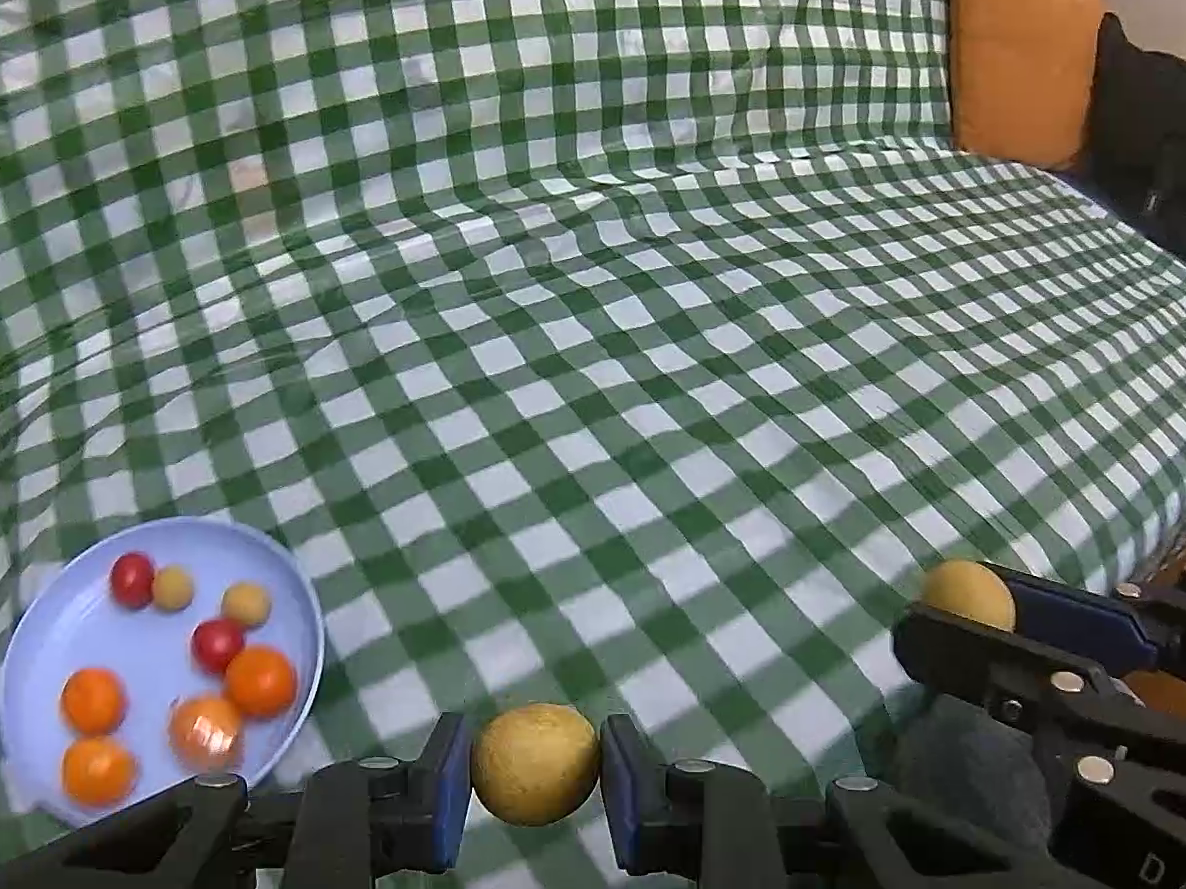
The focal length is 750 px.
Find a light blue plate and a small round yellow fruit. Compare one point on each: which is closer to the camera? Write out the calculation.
Light blue plate: pixel (73, 626), depth ≈ 37.2 cm
Small round yellow fruit: pixel (535, 757), depth ≈ 13.5 cm
Compare the depths: 13.5 < 37.2
Closer to the camera: small round yellow fruit
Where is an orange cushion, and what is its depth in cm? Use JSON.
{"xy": [1023, 26], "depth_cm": 75.5}
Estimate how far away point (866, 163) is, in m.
0.785
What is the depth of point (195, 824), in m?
0.079
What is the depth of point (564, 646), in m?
0.386
